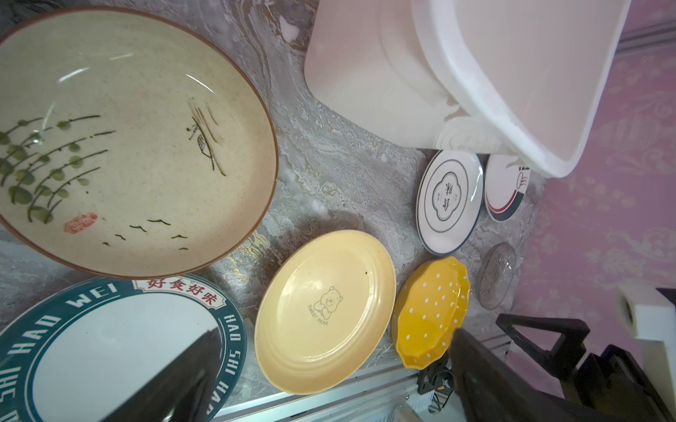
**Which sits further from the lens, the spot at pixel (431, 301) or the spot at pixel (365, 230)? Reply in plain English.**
Seen from the camera, of the spot at pixel (365, 230) and the spot at pixel (431, 301) the further one is the spot at pixel (431, 301).

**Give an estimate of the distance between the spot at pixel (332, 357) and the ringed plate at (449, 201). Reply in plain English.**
Measured point to point, the spot at pixel (332, 357) and the ringed plate at (449, 201) are 30.2cm apart.

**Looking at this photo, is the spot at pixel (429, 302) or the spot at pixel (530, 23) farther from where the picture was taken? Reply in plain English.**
In terms of distance to the camera, between the spot at pixel (429, 302) and the spot at pixel (530, 23) the larger belongs to the spot at pixel (429, 302).

